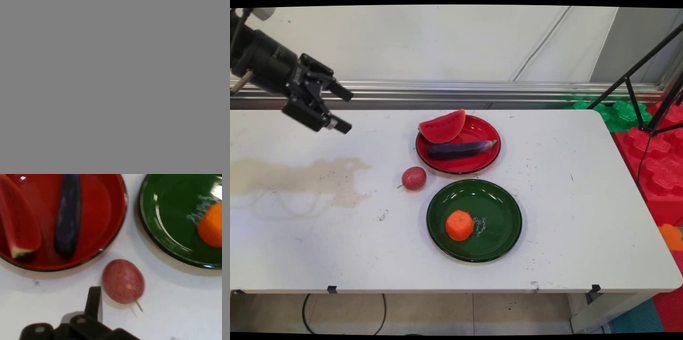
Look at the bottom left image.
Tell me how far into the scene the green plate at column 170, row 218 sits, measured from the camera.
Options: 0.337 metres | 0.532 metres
0.532 metres
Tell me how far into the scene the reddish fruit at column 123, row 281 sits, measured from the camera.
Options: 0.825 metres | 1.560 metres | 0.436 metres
0.436 metres
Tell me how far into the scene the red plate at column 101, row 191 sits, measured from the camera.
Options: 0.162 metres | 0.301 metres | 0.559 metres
0.559 metres
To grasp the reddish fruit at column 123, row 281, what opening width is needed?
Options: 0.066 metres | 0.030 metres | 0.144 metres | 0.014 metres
0.066 metres
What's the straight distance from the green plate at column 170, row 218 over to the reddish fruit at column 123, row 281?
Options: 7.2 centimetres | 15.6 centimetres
15.6 centimetres
